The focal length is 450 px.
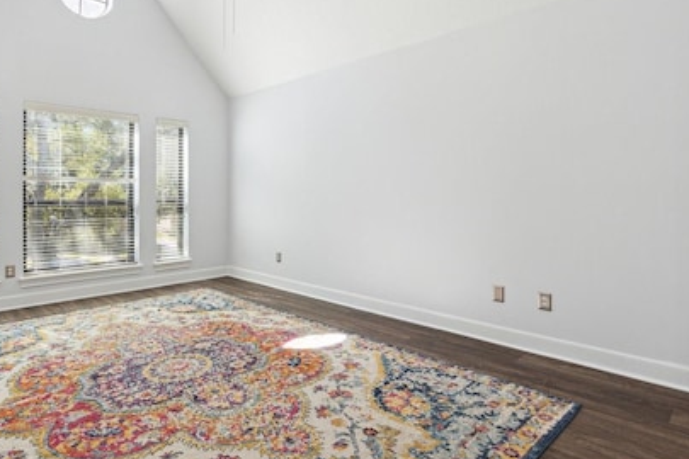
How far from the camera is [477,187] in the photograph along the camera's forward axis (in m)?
3.80

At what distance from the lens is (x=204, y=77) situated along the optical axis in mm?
5541

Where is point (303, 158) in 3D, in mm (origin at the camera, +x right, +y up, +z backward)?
(-488, 807, -5031)

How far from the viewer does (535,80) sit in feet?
11.4

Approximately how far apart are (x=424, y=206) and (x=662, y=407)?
78.3 inches

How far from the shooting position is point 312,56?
4.64m

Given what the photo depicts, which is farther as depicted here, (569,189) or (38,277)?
(38,277)

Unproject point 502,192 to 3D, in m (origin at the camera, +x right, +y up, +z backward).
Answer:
(1.16, 0.30, -3.67)

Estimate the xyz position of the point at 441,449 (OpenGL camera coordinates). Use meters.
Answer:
(0.39, -0.95, -2.18)

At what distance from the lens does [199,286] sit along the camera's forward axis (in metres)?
5.28

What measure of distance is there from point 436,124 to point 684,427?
246 cm

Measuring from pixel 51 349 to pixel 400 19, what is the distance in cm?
379

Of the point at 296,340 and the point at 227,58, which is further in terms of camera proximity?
the point at 227,58

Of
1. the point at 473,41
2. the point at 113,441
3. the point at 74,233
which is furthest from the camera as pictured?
the point at 74,233

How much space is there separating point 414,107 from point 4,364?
3695mm

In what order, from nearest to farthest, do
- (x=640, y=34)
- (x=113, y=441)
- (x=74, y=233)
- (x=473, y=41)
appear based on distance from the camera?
(x=113, y=441) < (x=640, y=34) < (x=473, y=41) < (x=74, y=233)

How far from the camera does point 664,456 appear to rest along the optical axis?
232 centimetres

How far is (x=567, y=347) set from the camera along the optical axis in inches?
137

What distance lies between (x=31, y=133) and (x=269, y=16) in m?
2.69

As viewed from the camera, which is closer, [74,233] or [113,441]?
[113,441]

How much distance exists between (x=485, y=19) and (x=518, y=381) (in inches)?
103

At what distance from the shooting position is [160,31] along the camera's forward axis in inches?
196

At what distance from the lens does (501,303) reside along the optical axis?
3740mm
